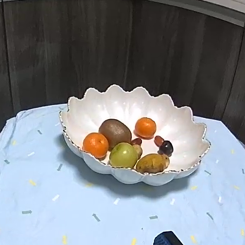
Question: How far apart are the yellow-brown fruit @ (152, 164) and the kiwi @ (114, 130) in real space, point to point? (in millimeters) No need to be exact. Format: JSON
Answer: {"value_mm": 102}

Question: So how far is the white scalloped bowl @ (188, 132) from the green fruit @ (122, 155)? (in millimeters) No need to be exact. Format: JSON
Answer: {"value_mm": 177}

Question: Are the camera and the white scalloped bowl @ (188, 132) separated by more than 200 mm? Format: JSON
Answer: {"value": true}

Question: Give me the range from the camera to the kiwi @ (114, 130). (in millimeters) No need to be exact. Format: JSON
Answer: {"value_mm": 462}

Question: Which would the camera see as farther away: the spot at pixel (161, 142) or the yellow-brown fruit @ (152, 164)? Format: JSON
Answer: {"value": "spot at pixel (161, 142)"}

